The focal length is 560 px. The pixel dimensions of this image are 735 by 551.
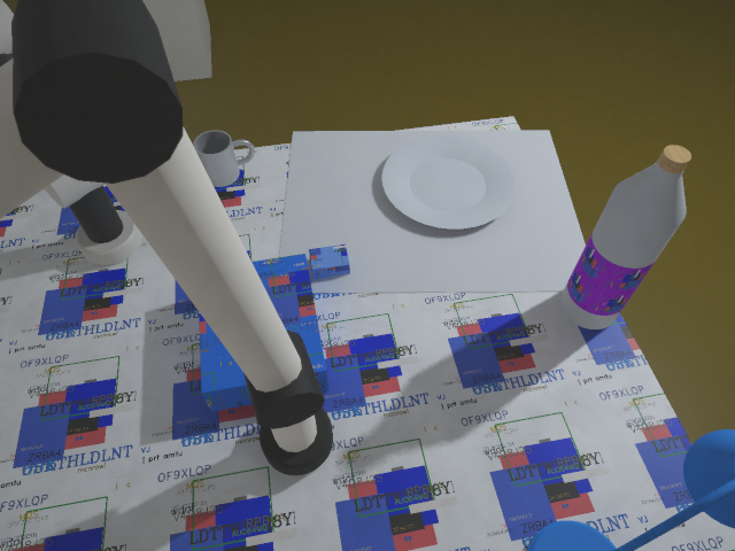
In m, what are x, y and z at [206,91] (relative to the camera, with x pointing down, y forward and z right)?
(-0.881, 2.655, -0.771)

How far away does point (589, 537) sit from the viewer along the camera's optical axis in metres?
0.66

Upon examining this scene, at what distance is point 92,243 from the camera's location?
905 mm

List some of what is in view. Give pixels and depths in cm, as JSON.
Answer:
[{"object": "box", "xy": [330, 261], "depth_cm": 89.5}, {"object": "bottle", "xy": [627, 241], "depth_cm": 69.3}, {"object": "mug", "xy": [221, 162], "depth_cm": 98.9}]

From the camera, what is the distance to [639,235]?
2.227 feet

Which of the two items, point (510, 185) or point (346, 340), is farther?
point (510, 185)

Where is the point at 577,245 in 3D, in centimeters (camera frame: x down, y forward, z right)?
(-5.2, 95.0, 35.8)

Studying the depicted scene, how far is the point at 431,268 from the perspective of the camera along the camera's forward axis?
0.92 metres

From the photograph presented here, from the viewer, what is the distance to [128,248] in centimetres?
91.6

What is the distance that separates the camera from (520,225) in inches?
38.43

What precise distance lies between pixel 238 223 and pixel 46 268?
31.9 centimetres

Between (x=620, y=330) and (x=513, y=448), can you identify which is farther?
(x=620, y=330)

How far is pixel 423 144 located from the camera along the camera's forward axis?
1083 millimetres

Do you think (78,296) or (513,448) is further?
(78,296)

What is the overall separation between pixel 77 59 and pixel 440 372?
2.167 ft

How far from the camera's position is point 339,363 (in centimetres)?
81.7

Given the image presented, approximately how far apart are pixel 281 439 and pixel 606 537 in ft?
1.33

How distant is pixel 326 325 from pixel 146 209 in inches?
21.54
